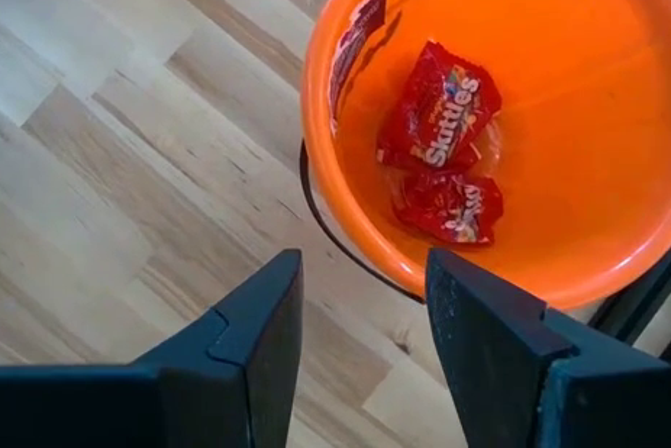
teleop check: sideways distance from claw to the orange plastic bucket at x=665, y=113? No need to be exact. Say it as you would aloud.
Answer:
Fourteen centimetres right
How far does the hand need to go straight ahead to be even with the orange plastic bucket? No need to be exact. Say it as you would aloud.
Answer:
Eleven centimetres
